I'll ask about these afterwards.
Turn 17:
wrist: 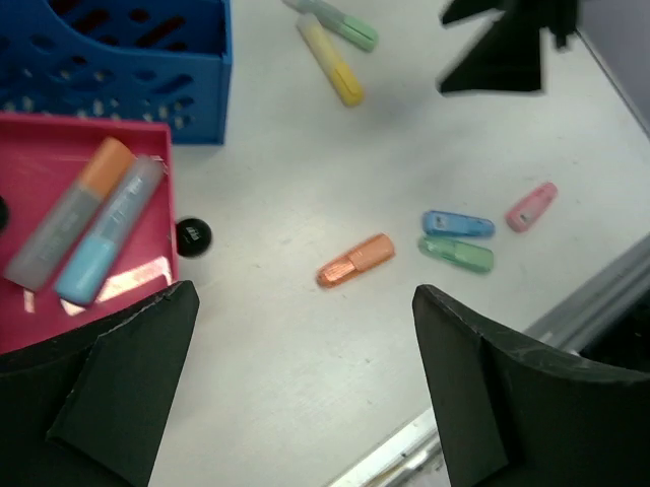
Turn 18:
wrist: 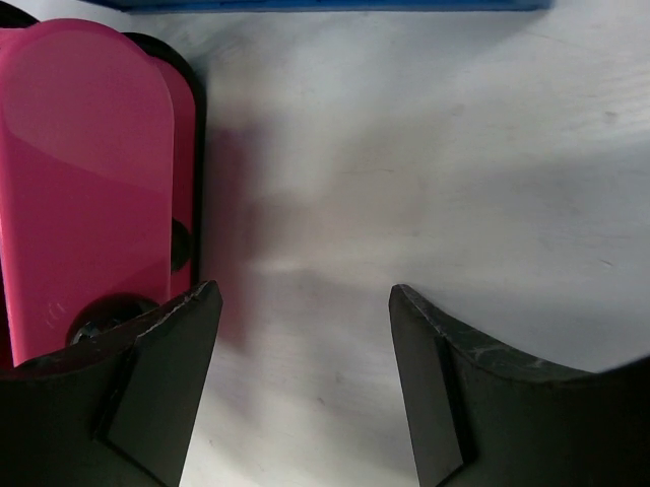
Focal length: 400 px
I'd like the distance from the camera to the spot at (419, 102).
0.136 m
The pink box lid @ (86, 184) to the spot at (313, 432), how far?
0.152 m
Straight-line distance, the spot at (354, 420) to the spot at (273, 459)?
0.075 m
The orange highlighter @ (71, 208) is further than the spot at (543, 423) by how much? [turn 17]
0.211 m
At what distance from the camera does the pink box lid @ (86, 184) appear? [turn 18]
0.138 m
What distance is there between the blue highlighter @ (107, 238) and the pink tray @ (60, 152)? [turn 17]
0.078 m
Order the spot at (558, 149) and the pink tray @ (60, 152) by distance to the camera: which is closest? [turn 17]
the pink tray @ (60, 152)
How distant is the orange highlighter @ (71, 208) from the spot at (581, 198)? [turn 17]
0.557 m
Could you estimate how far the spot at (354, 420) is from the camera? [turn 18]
0.178 m
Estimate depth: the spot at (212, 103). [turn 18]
0.214 m
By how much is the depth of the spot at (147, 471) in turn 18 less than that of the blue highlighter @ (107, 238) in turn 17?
0.180 m
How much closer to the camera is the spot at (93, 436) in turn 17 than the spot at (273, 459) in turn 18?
0.140 m
